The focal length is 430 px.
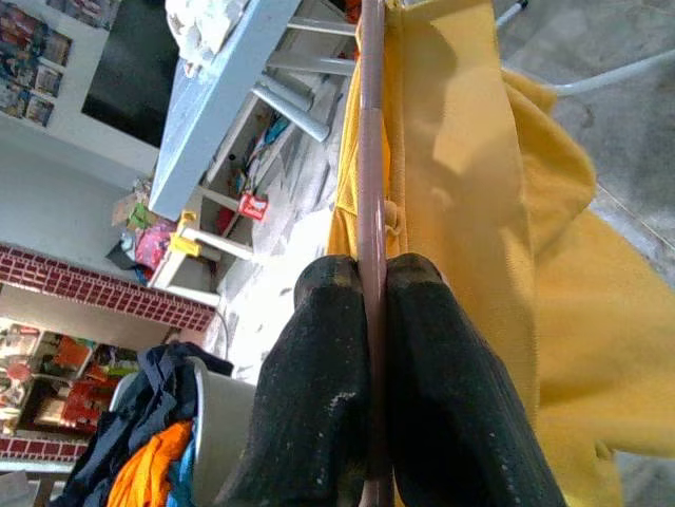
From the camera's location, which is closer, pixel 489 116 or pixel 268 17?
pixel 489 116

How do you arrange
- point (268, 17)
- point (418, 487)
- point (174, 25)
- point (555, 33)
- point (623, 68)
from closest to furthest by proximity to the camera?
point (418, 487) → point (268, 17) → point (174, 25) → point (623, 68) → point (555, 33)

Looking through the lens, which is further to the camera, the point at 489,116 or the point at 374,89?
the point at 489,116

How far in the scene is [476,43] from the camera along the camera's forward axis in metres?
0.158

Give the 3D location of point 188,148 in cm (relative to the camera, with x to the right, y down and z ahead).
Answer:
(-20.0, -13.5, 57.2)

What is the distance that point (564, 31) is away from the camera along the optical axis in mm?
1015

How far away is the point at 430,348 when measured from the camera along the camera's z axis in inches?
2.47

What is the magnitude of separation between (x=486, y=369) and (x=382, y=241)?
32mm

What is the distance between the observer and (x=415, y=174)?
0.133 meters

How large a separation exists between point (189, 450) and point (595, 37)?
1.124 metres

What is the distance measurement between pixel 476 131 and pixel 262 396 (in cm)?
11.4

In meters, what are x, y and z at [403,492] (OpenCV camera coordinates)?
(0.010, 0.037, 0.065)

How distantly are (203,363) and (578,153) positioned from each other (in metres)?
0.637

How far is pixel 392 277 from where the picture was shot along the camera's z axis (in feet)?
0.257

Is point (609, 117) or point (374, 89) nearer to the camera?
point (374, 89)

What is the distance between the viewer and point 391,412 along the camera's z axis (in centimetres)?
6.6

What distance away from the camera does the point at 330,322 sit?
6.6cm

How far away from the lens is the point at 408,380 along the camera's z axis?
0.203 feet

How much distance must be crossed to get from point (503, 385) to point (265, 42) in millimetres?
534

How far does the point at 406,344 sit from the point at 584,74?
108.6 centimetres

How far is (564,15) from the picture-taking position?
3.383 feet

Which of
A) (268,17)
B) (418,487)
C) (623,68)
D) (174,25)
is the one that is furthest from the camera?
(623,68)

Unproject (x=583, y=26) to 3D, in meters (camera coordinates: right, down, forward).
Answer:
(0.565, -0.508, 0.972)
